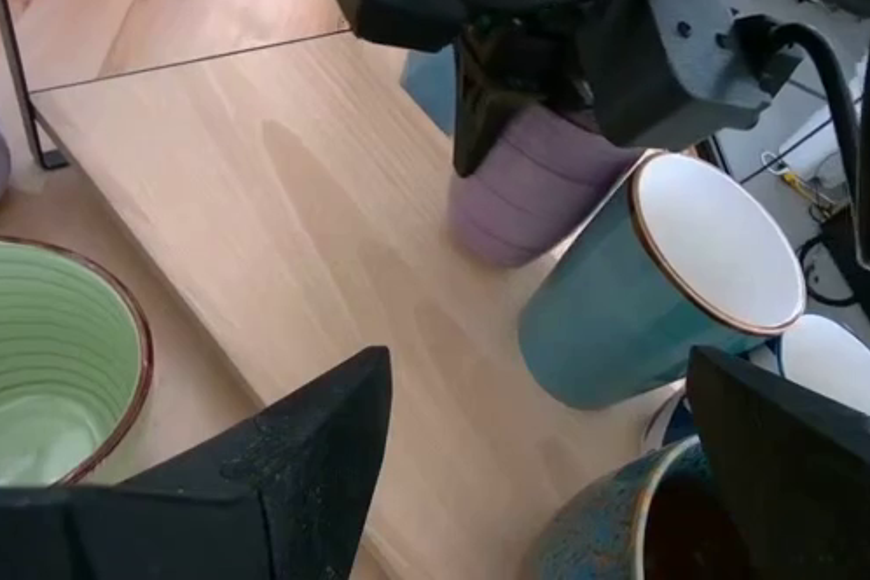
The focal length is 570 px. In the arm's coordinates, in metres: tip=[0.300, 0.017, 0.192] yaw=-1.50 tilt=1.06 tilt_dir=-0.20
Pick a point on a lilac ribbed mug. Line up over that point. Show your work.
Lilac ribbed mug: pixel (524, 187)
Spot straight below the gripper: (343, 539)
Gap right in the picture: about 0.046 m
Gap up in the picture: about 0.147 m
Picture right, in the arm's axes = (cos(yaw), sin(yaw)) = (cos(-1.50), sin(-1.50)) = (0.071, -0.997)
Picture up, in the arm's axes = (-sin(yaw), cos(yaw)) = (0.997, 0.071)
Move = gap right * picture right + gap up * picture up = 0.046 * (0.071, -0.997) + 0.147 * (0.997, 0.071) = (0.150, -0.035) m
Target = tip + move = (0.300, 0.017) + (0.150, -0.035) = (0.450, -0.018) m
Length of the move = sqrt(0.150^2 + (-0.035)^2) = 0.154 m
Already lined up (within 0.02 m)? 0.154 >= 0.02, so no
